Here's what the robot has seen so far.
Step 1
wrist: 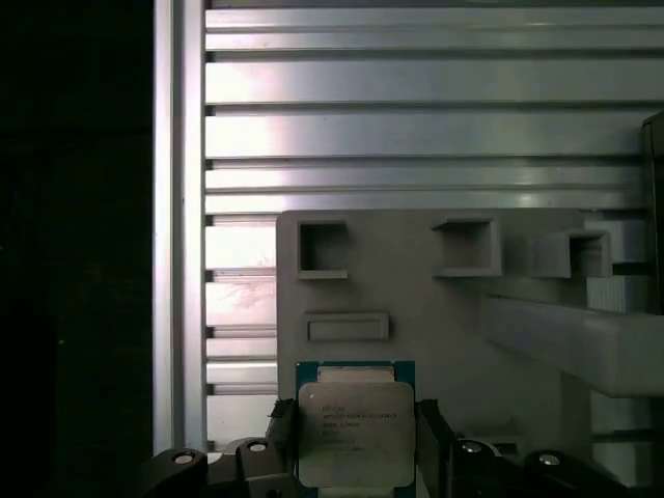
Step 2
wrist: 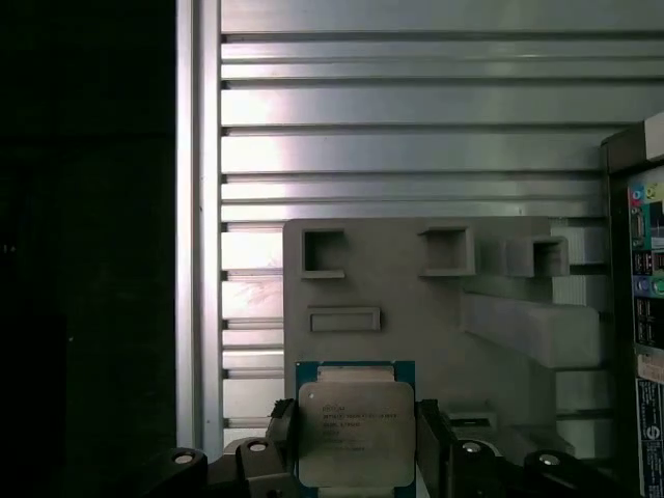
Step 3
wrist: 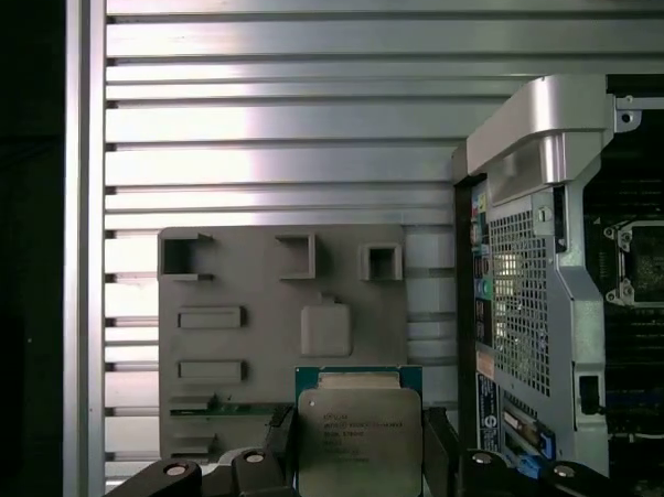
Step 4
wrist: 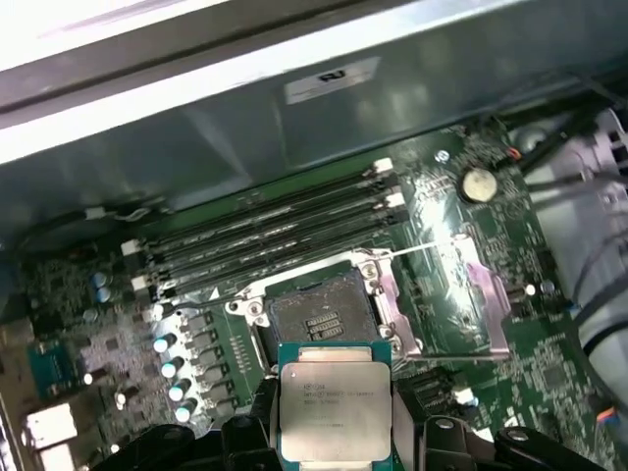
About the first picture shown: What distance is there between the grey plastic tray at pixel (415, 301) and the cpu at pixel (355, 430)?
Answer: My estimate is 14.9 centimeters.
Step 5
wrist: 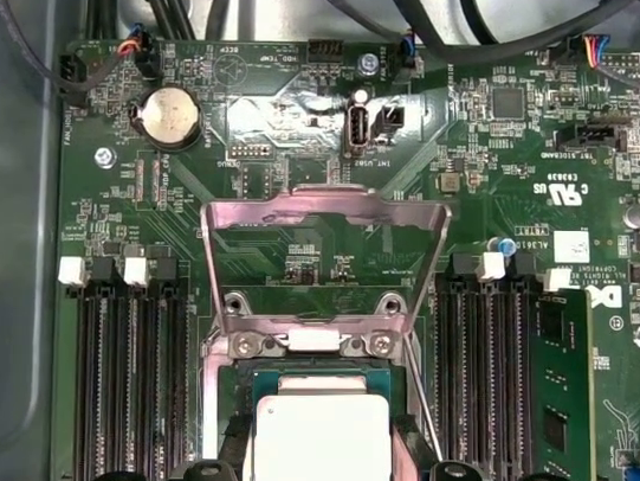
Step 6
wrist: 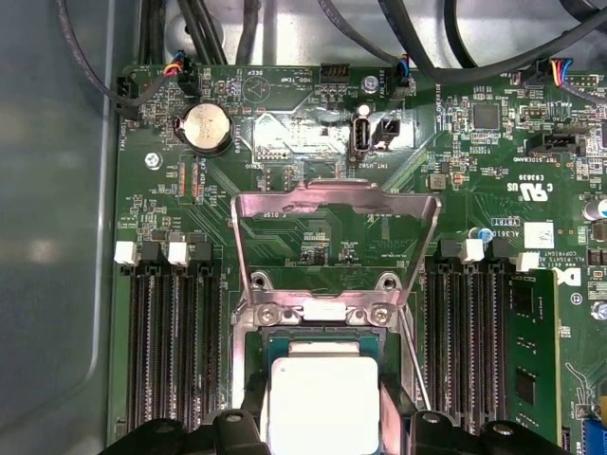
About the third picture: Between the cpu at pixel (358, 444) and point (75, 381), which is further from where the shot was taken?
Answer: It's point (75, 381).
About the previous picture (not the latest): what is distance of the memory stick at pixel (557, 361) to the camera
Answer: I'd estimate 15.4 centimeters.
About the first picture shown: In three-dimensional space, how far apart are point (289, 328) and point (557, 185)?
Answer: Just about 21.8 centimeters.
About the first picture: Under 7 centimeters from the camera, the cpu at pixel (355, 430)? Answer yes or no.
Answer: no
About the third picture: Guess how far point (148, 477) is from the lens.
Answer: It's 10.0 centimeters away.
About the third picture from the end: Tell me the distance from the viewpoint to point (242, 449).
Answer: About 9.6 centimeters.
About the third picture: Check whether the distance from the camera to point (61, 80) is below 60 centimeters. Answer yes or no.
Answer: no
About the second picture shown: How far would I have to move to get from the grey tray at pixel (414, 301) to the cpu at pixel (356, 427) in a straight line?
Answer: 19.2 centimeters
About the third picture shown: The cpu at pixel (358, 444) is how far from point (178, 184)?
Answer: Best guess: 31.6 centimeters.
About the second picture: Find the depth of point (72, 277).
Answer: That's 117.4 centimeters.
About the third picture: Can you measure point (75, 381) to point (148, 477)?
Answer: 34.9 centimeters
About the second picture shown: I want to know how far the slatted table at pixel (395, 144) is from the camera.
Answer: I'd estimate 34.1 centimeters.
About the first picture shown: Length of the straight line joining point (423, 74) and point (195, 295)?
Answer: Approximately 22.9 centimeters.
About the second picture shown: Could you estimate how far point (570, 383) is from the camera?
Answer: I'd say 33.6 centimeters.
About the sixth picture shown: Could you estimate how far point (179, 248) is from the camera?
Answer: Approximately 14.5 centimeters.
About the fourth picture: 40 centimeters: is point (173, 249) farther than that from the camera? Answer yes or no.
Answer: no
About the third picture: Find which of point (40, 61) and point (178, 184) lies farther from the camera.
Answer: Probably point (40, 61).
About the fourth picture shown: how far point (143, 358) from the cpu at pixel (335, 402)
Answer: The distance is about 13.5 centimeters.
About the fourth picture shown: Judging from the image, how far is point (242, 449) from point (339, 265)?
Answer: The distance is about 14.4 centimeters.
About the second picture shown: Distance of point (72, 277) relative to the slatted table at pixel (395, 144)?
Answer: Best guess: 116.2 centimeters.
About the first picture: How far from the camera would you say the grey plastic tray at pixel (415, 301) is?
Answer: 28.6 centimeters.
